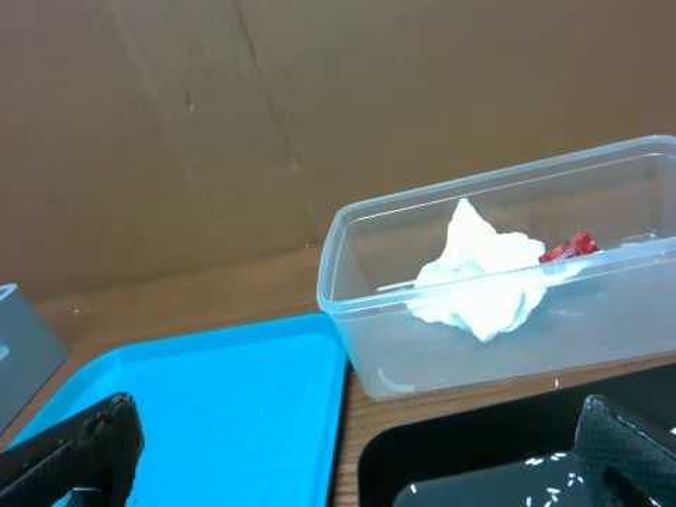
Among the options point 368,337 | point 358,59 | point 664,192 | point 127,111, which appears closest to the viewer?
point 368,337

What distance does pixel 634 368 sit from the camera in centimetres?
30.5

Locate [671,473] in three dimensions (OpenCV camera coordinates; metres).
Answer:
(0.050, 0.033, 0.066)

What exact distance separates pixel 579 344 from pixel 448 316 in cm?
9.6

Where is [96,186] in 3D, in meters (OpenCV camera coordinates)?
(-0.337, -0.094, 0.650)

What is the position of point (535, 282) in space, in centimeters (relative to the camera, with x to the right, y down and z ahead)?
(12.2, 1.8, 27.7)

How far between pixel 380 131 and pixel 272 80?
14.5cm

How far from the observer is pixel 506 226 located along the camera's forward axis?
445 mm

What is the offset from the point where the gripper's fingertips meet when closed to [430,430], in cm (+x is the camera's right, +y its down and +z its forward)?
(5.0, 6.9, 17.0)

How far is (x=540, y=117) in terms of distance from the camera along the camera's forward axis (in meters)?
0.54

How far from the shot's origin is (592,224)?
17.00 inches

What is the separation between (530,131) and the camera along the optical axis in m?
0.55

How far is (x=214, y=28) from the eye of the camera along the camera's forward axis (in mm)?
529

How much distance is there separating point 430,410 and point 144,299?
0.48 meters

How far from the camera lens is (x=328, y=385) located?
37.8cm

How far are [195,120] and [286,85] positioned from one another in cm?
12.9

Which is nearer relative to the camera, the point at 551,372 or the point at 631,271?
the point at 631,271

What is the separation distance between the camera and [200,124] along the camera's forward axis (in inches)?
23.19

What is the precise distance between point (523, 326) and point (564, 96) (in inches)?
13.98

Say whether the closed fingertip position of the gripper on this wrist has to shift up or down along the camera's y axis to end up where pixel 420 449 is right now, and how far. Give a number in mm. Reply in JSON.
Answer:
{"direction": "down", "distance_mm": 82}

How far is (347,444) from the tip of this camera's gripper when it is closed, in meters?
0.25

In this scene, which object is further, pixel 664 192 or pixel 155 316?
pixel 155 316

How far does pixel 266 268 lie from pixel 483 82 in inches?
14.28

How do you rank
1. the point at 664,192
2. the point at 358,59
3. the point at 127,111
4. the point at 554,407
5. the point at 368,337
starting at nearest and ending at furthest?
the point at 554,407 < the point at 368,337 < the point at 664,192 < the point at 358,59 < the point at 127,111

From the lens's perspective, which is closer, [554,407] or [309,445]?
[554,407]

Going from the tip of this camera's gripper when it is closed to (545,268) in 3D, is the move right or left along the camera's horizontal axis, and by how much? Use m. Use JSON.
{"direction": "right", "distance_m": 0.123}

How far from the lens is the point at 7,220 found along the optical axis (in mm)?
696
